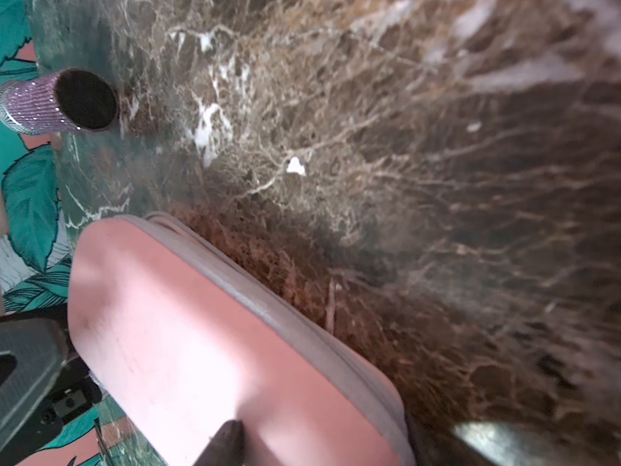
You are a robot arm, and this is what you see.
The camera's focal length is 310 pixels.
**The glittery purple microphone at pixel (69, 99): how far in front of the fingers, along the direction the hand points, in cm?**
Around 15.5 cm forward.

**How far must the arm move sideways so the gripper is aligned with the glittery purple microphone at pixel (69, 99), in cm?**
16.2 cm left to line up with the glittery purple microphone at pixel (69, 99).

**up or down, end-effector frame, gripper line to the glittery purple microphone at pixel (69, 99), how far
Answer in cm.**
A correction of 8.6 cm up.

